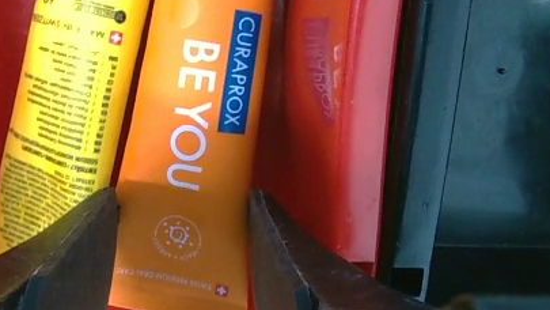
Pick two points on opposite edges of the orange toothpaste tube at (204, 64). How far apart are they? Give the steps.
Actual span ≈ 3.1 cm
Opposite edges: (144, 58), (262, 70)
Apparent span = √((262 - 144)² + (70 - 58)²) = 119 px
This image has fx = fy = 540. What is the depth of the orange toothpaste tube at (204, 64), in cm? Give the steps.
Depth = focal length · actual span / apparent span = 540 · 3.1 / 119 = 14.1 cm
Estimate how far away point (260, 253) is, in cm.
11.3
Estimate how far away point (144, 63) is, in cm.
14.6
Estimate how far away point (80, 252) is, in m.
0.10
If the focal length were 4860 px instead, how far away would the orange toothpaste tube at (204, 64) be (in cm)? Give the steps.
Depth = focal length · actual span / apparent span = 4860 · 3.1 / 119 = 126.6 cm
